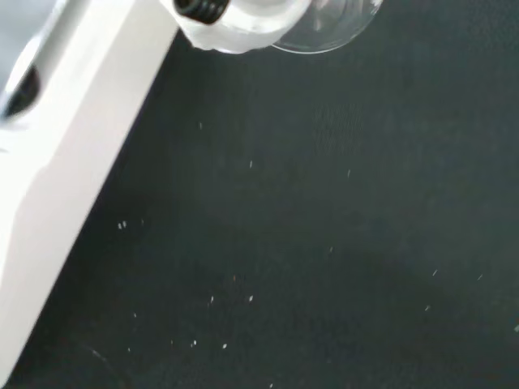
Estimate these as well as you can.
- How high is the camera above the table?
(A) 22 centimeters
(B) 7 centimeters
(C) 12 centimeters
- (A) 22 centimeters
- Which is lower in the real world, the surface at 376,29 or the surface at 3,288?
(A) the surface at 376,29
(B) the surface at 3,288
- (A) the surface at 376,29
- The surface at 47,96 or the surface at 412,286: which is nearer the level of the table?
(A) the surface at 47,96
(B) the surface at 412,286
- (B) the surface at 412,286
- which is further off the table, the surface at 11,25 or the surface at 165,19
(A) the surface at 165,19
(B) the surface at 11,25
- (B) the surface at 11,25
